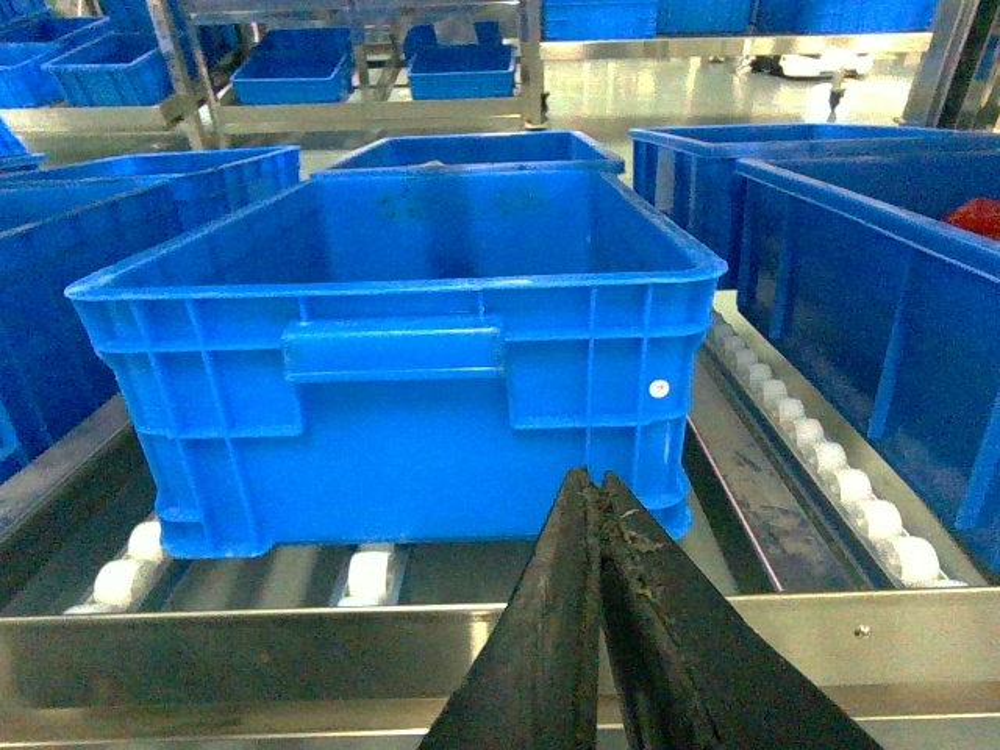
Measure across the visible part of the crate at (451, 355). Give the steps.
Physical size ~ 29.1 cm
Edges: (116, 371), (699, 344)
Size in the image = sqrt((699 - 116)**2 + (371 - 344)**2) = 584 px
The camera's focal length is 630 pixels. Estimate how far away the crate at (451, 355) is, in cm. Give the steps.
Distance from the camera = focal length * physical size / size in the image = 630 * 29.1 / 584 = 31.4 cm
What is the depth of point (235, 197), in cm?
84.1
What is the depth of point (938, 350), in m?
0.378
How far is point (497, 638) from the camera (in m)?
0.070
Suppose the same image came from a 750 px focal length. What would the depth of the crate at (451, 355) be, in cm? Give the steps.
Distance from the camera = focal length * physical size / size in the image = 750 * 29.1 / 584 = 37.4 cm
